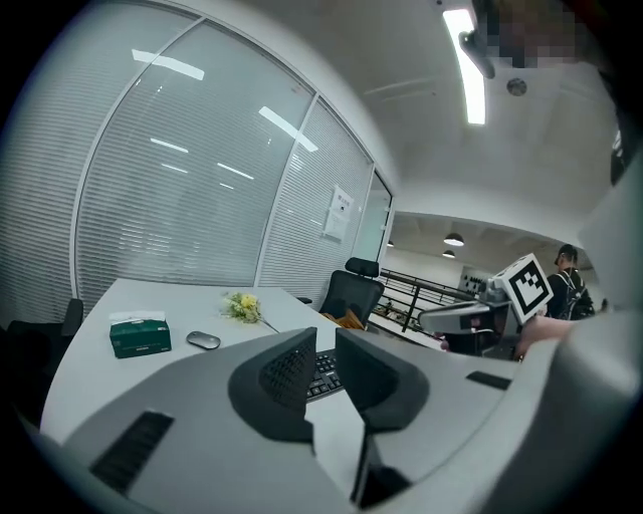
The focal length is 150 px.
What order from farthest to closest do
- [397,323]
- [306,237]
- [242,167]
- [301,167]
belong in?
[397,323] → [306,237] → [301,167] → [242,167]

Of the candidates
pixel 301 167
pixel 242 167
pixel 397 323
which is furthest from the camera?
pixel 397 323

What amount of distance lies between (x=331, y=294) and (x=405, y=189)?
232.6 centimetres

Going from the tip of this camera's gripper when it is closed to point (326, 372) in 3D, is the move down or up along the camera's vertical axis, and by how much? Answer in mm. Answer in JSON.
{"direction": "down", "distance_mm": 275}

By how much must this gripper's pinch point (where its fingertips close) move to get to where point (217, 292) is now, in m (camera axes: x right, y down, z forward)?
(-0.562, 0.135, 0.585)

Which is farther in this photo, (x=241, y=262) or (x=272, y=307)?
(x=241, y=262)

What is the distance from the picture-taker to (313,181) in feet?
3.716

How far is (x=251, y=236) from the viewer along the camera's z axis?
0.885 metres

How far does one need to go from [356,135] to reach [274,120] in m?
0.949

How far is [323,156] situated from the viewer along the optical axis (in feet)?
3.715

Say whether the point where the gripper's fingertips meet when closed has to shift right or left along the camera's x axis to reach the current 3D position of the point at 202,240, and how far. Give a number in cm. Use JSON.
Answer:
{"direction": "left", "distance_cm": 64.8}

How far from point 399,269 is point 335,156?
4.921 metres

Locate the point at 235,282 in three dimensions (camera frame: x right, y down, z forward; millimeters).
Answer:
(-544, 160, 864)

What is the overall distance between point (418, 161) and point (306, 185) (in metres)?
2.545

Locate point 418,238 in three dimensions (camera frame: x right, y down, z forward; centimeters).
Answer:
(315.4, -61.6, 450.1)

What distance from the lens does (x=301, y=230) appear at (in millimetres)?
1164

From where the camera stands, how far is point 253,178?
2.621 ft

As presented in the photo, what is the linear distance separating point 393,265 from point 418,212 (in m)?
3.385

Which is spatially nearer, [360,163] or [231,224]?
[231,224]

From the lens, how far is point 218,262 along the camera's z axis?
0.766m

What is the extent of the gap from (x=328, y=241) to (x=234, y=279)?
2.840 ft

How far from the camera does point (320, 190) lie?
120.9 cm

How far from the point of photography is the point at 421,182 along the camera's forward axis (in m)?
2.205

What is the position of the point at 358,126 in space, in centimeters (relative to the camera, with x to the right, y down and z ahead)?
(38.3, -141.1, 131.9)

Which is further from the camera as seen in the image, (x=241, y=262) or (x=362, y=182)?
(x=362, y=182)

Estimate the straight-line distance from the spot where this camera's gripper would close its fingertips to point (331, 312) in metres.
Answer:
1.298

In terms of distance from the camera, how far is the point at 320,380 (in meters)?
0.337
